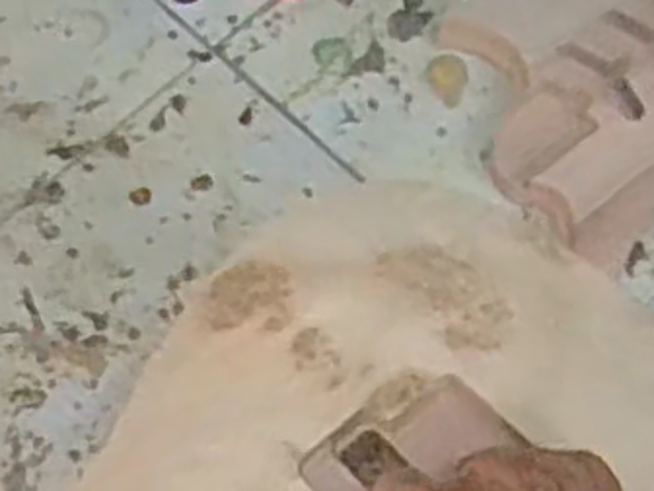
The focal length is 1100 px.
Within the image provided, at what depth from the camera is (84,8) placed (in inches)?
36.88

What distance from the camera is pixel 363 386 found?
0.45 meters

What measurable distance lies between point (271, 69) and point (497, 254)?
18.29 inches

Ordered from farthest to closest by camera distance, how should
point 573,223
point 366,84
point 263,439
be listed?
1. point 366,84
2. point 573,223
3. point 263,439

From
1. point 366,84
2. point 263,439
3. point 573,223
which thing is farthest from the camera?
point 366,84

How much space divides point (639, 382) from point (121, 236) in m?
0.50

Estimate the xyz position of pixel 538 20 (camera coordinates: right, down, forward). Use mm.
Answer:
(172, -183, 905)

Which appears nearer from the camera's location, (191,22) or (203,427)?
(203,427)

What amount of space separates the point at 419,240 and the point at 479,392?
0.276 feet

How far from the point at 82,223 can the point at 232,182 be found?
0.12 metres

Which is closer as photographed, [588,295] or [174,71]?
[588,295]

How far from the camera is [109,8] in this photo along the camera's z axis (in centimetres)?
93.7

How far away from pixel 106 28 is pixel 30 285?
0.784 ft

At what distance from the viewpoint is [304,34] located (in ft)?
3.03

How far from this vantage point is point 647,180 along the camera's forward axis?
0.84 meters

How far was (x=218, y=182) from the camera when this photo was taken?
2.857ft

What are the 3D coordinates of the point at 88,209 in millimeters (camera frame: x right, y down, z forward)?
(-190, -29, 863)

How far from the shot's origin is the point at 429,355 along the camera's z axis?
1.503 ft

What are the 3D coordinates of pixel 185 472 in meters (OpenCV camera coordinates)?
(-0.056, 0.091, 0.437)

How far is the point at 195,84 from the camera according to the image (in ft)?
2.98

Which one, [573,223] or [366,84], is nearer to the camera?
[573,223]

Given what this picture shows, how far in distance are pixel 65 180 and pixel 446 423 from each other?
1.693 feet

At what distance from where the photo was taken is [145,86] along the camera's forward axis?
35.72 inches
